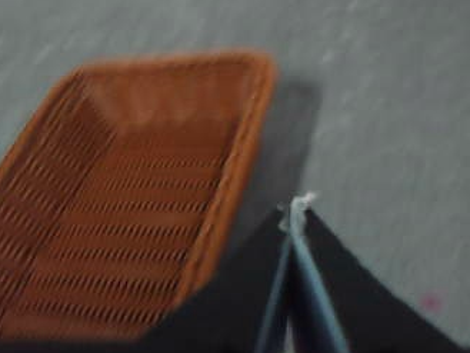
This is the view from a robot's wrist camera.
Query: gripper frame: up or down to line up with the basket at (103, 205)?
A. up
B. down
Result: B
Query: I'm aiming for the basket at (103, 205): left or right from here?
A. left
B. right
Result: A
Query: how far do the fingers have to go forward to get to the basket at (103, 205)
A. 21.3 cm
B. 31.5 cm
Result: B
